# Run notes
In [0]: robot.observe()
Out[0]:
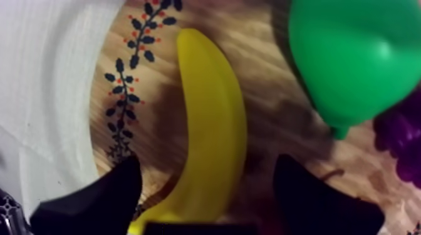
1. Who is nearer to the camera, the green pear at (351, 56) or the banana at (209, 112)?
The green pear
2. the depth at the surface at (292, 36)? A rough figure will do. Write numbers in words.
Nine centimetres
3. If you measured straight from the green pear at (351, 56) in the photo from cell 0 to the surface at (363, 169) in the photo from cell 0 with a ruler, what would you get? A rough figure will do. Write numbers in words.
Ten centimetres
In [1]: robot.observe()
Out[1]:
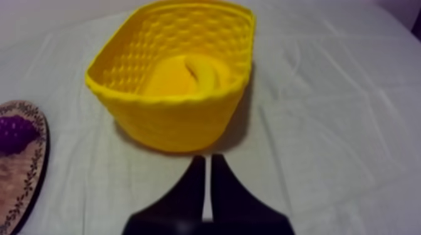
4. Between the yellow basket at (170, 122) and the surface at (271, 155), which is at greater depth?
The surface at (271, 155)
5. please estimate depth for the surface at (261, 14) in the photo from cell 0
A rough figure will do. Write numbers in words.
Twelve centimetres
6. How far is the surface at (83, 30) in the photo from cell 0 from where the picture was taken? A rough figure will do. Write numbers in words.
Fourteen centimetres
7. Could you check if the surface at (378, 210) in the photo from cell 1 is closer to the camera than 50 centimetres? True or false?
True
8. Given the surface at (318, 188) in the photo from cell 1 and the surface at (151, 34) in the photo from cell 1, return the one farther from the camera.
The surface at (151, 34) in the photo from cell 1
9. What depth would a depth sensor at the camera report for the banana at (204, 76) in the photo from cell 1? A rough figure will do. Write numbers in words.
Thirty-eight centimetres
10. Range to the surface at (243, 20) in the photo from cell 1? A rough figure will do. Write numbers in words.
Thirty-three centimetres
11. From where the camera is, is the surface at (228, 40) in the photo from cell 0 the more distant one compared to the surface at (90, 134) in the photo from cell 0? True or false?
False
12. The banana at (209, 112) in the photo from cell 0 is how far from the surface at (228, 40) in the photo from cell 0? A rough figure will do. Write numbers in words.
Four centimetres
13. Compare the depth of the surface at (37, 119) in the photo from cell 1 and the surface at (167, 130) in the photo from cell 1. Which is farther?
The surface at (37, 119) in the photo from cell 1
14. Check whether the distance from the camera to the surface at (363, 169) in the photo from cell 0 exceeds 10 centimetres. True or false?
True
